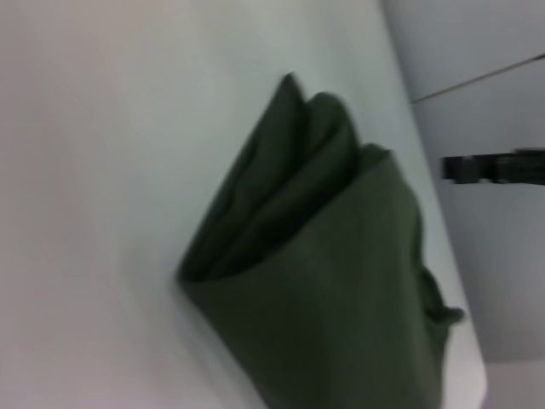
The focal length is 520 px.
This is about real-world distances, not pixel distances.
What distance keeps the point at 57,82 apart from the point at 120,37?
0.177 ft

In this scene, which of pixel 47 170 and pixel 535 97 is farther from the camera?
pixel 535 97

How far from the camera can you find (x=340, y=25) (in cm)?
54.5

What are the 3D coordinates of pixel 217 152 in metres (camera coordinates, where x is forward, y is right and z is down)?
(0.311, -0.030, -0.033)

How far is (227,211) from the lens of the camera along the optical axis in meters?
0.298

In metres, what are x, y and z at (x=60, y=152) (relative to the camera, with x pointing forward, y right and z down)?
(0.220, -0.087, -0.023)

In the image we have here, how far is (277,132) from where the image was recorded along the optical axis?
371 millimetres

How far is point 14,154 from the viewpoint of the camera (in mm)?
202

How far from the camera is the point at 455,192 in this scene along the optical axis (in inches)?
27.98

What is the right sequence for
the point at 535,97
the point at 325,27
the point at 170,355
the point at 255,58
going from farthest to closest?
the point at 535,97, the point at 325,27, the point at 255,58, the point at 170,355

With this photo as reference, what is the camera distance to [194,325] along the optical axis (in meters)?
0.259

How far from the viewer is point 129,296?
23.0 cm

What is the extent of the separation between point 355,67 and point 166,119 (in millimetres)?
326

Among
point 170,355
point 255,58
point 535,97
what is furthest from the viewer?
point 535,97

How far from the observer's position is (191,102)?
0.992 feet

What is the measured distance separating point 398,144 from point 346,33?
0.141 meters

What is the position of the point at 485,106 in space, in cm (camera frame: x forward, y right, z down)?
(67.3, 28.0, -13.0)

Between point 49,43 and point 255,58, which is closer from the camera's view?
point 49,43

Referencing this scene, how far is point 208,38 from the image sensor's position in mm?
335

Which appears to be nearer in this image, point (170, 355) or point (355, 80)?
point (170, 355)

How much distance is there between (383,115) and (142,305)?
0.428 metres

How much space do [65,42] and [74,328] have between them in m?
0.128

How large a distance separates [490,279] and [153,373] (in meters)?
0.593
